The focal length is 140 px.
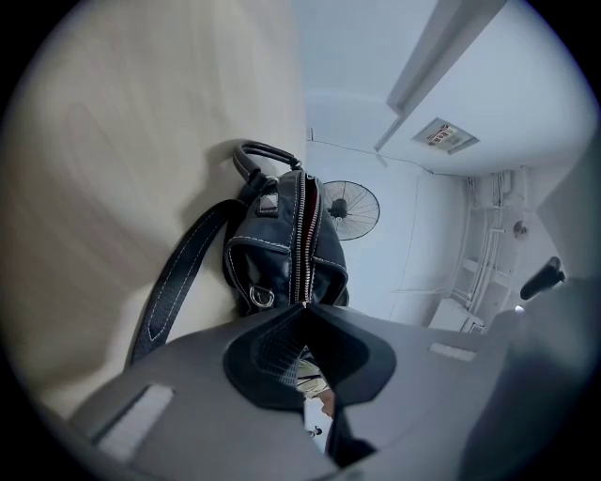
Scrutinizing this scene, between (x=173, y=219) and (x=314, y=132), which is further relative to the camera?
(x=314, y=132)

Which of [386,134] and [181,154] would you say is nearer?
[181,154]

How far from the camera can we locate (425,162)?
1.277m

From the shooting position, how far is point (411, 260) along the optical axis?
1.596 meters

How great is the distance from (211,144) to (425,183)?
2196mm

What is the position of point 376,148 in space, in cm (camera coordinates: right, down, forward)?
(81.3, -96.9, 133.1)

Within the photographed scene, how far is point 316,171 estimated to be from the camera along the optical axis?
4.832 feet

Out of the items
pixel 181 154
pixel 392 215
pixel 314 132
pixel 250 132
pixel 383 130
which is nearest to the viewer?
pixel 181 154

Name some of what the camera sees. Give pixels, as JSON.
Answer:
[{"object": "zipper", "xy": [302, 236]}]

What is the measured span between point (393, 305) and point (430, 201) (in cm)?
151.7

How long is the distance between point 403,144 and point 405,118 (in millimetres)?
380

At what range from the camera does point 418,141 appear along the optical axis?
0.976 m

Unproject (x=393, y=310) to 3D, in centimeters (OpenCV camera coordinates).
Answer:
(132.6, 108.8, 172.0)

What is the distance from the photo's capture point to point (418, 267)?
160.0 centimetres

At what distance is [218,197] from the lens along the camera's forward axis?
0.456ft

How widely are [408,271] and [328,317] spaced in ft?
6.949

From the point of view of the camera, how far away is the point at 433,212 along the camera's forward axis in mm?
1471

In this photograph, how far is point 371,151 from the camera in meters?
1.392
